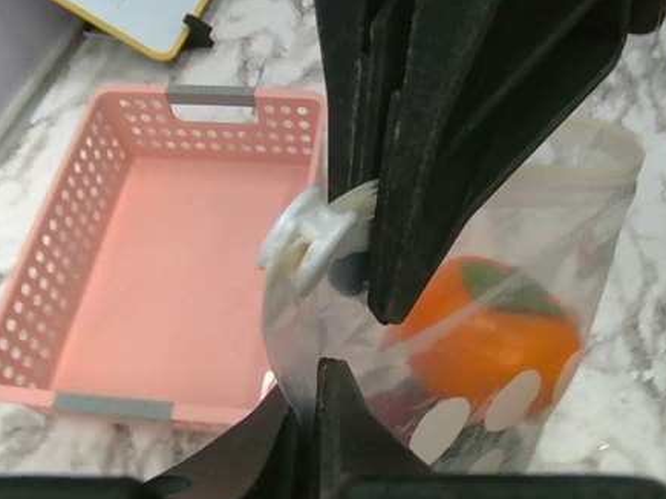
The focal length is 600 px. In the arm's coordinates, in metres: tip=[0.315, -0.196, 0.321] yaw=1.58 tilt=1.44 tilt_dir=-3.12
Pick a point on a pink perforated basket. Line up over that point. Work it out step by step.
Pink perforated basket: pixel (127, 322)
Where the gripper would land: (316, 373)
Offset right in the picture ≈ -0.191 m
Offset up in the picture ≈ 0.191 m
Picture right, in the arm's axes = (cos(yaw), sin(yaw)) = (cos(1.58), sin(1.58)) = (-0.009, 1.000)
Picture up, in the arm's axes = (-sin(yaw), cos(yaw)) = (-1.000, -0.009)
Move = offset right × picture right + offset up × picture up = -0.191 × (-0.009, 1.000) + 0.191 × (-1.000, -0.009) = (-0.189, -0.193) m
Target = tip + move = (0.315, -0.196) + (-0.189, -0.193) = (0.126, -0.389) m
Length of the move = √((-0.189)² + (-0.193)²) = 0.270 m
Lined up before the move (within 0.02 m)? 0.270 ≥ 0.02, so no
